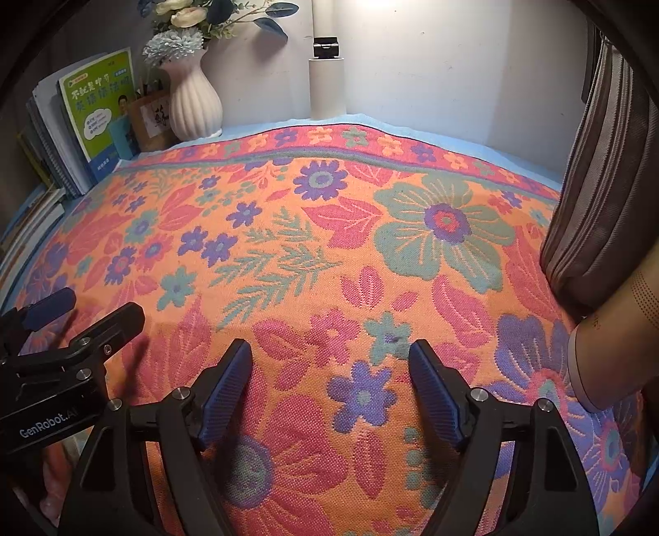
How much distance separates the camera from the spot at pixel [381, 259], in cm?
Roughly 16.1 centimeters.

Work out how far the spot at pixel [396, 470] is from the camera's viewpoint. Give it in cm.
Roughly 8.4 centimeters.

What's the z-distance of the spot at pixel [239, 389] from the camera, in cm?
Roughly 9.6 centimeters.

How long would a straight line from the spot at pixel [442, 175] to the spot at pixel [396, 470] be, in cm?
Roughly 24.4 centimeters.

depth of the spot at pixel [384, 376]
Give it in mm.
Roughly 114 millimeters.

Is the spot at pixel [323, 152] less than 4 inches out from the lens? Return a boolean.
False

